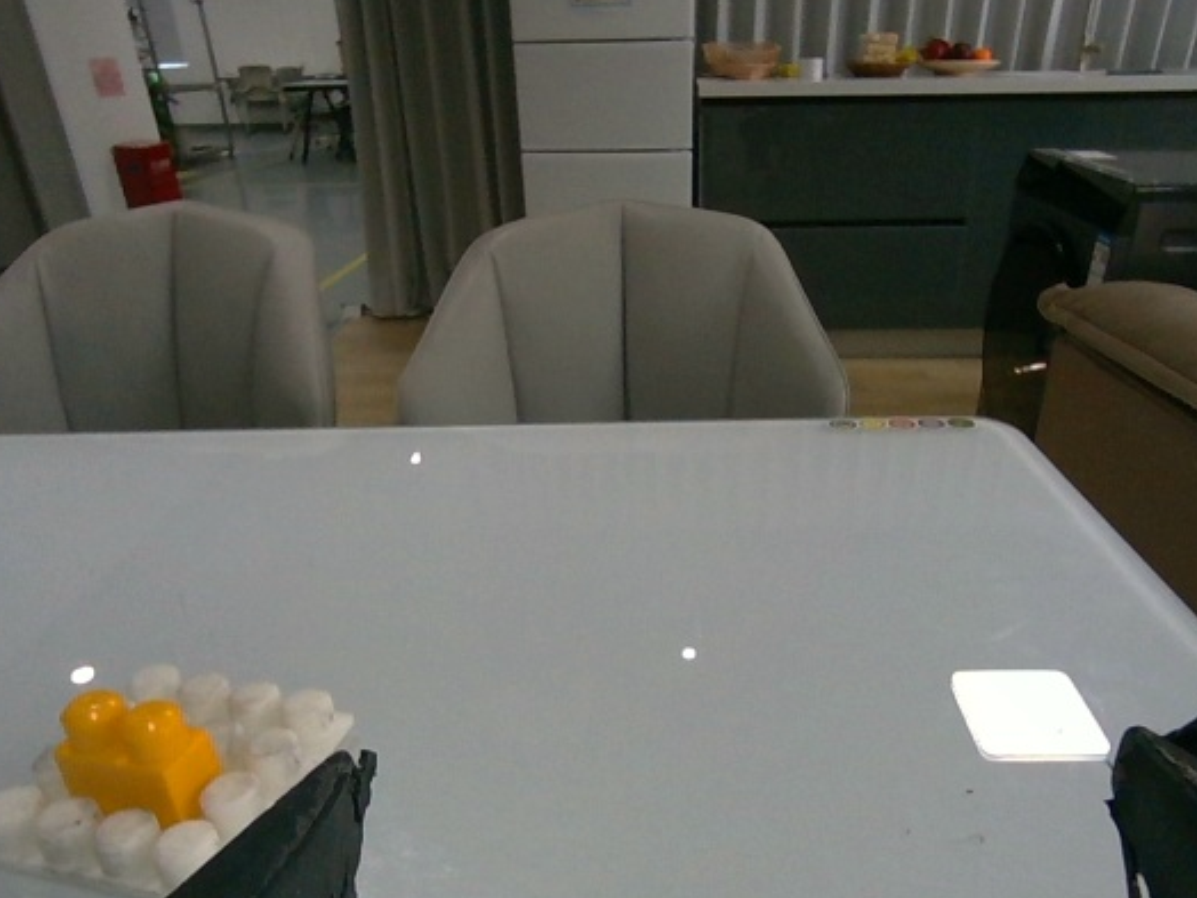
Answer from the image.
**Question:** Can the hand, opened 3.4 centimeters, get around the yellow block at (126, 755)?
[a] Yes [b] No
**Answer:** [b]

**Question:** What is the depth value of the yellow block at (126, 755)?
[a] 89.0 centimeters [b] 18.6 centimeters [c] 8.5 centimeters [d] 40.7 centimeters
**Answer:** [d]

